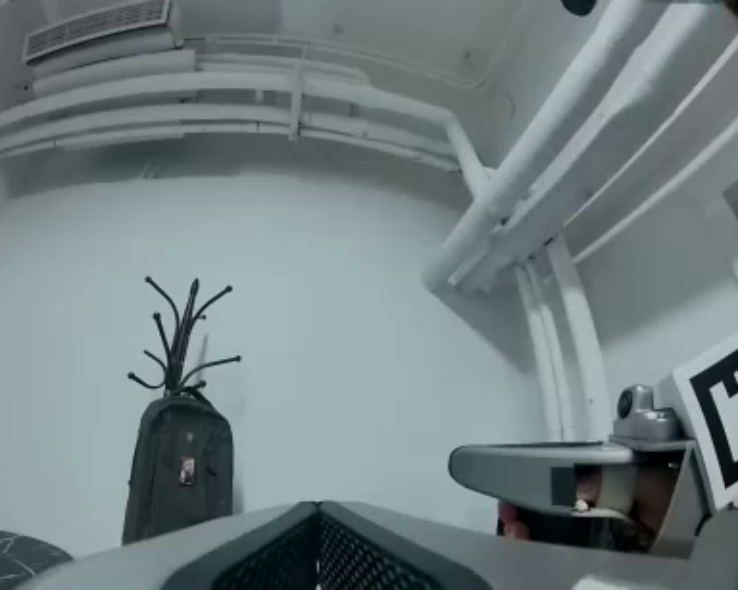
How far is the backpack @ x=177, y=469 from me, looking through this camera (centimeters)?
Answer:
54.0
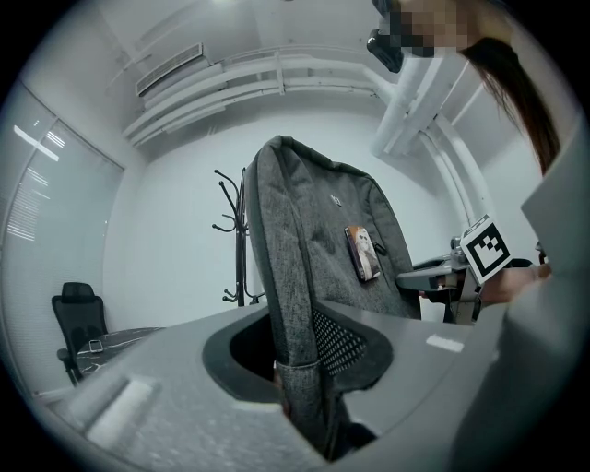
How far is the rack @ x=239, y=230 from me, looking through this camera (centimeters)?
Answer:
64.0
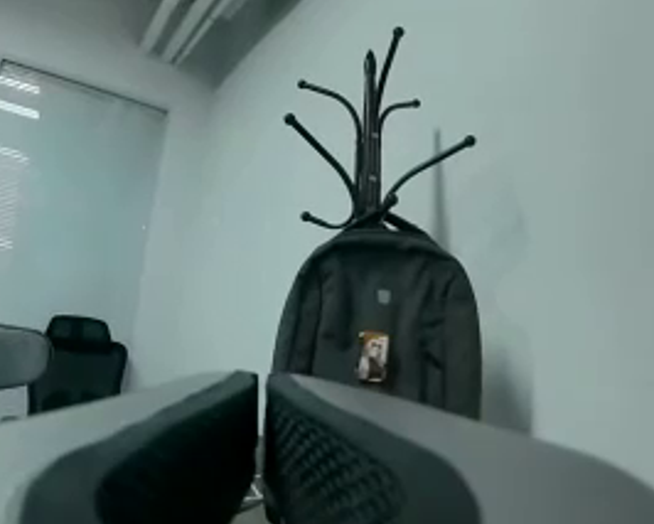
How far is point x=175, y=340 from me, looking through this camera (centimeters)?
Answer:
203.3
